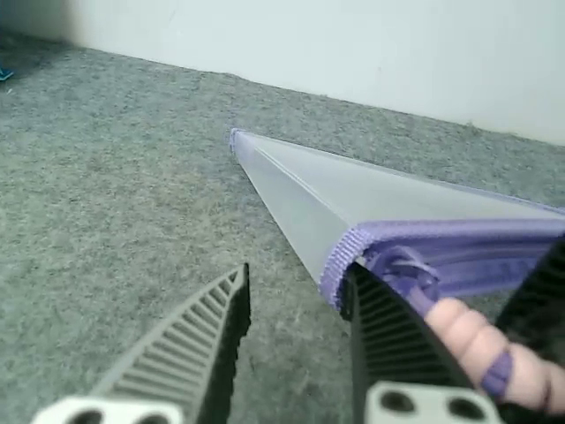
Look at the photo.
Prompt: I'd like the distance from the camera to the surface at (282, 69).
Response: 43 centimeters.

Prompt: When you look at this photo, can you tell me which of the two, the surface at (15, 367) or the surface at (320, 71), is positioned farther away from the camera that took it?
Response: The surface at (320, 71).

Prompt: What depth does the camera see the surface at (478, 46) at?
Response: 40 centimeters.

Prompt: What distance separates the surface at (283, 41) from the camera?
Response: 41 centimeters.

